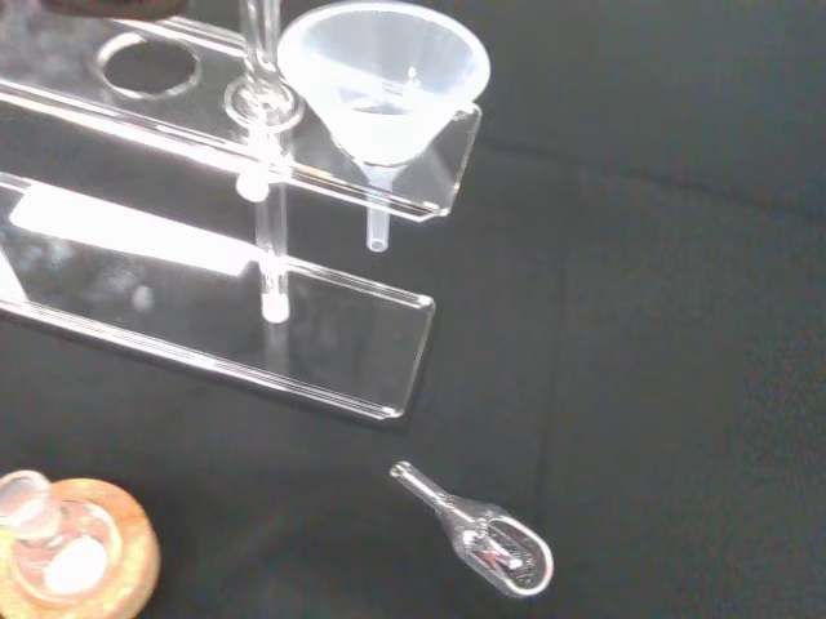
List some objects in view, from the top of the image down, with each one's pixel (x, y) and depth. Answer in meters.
- translucent plastic funnel: [385, 79], 0.360 m
- clear acrylic rack: [257, 314], 0.525 m
- clear glass scoop: [498, 547], 0.450 m
- round cork stand: [127, 591], 0.398 m

